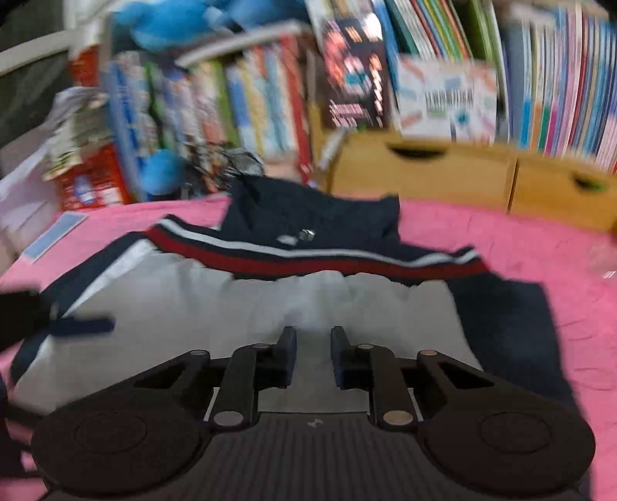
Say which is nearer to the lens: the surface at 407,78 or the surface at 533,276.
The surface at 533,276
Depth estimate for the surface at 312,182, please. [metres]
0.333 m
Does the surface at 346,376 appear deeper in the image than the surface at 285,59? (yes/no)
No
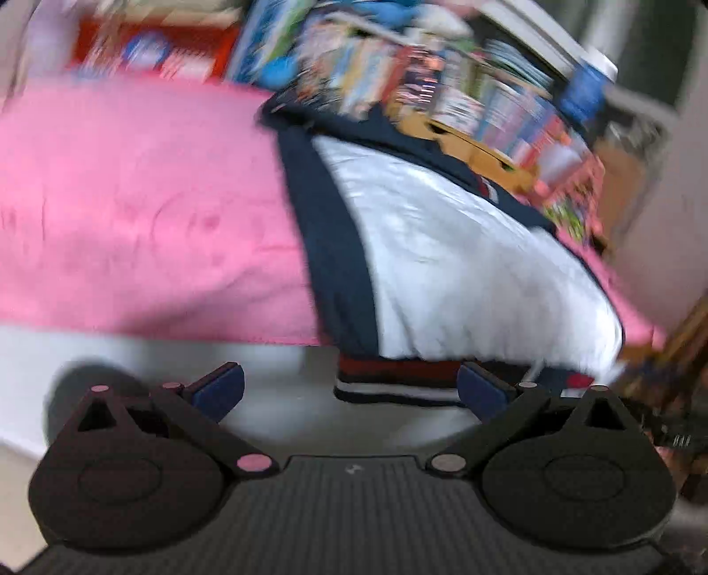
Say which is nearer to the lens: the surface at 455,208 or the surface at 516,266.
The surface at 516,266
Depth estimate for the surface at 526,422, please. [metres]
0.071 m
Does the surface at 501,136 appear deeper in the image than the surface at 532,453? (yes/no)
Yes
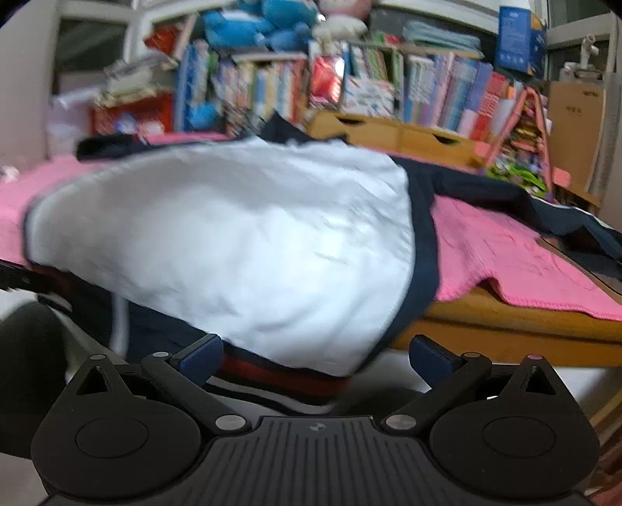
Say which is nearer to the lens: the surface at 255,78 or the surface at 192,202.
The surface at 192,202
Depth estimate for the surface at 300,89, please. [metres]
0.631 m
Does the surface at 166,208 appear deeper in the image than the surface at 525,245? (yes/no)
No
